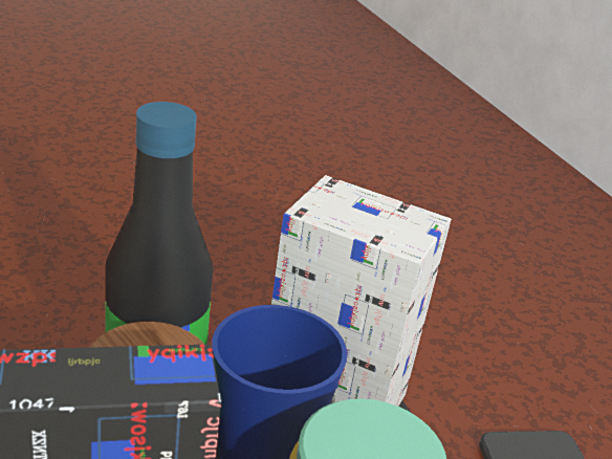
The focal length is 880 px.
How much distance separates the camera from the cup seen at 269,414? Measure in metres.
0.489 m
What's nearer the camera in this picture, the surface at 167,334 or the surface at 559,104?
the surface at 167,334
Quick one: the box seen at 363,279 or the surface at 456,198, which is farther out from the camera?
the surface at 456,198
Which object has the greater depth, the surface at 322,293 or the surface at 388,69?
the surface at 388,69
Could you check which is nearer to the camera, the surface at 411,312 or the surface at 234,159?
the surface at 411,312
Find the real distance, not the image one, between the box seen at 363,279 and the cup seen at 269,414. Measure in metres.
0.100 m
